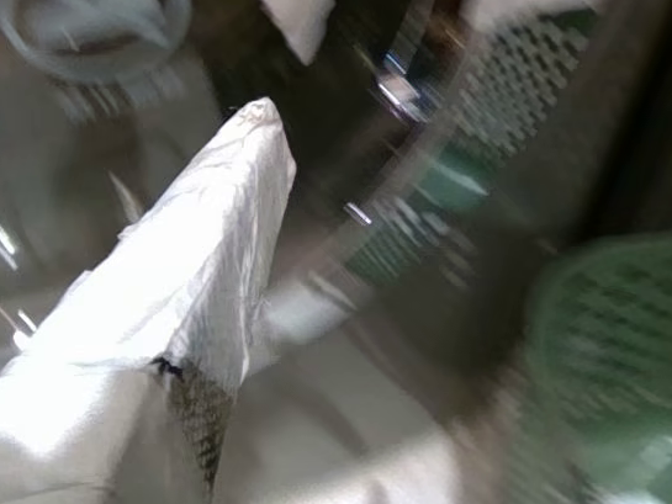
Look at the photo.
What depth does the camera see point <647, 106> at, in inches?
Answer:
17.4 in.
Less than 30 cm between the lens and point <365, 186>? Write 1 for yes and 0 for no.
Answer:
0
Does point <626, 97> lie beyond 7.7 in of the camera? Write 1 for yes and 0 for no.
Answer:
1
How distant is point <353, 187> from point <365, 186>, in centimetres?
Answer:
0.7 cm.
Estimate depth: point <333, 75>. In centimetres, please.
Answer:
37.9 cm.
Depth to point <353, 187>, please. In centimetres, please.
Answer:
43.1 cm.
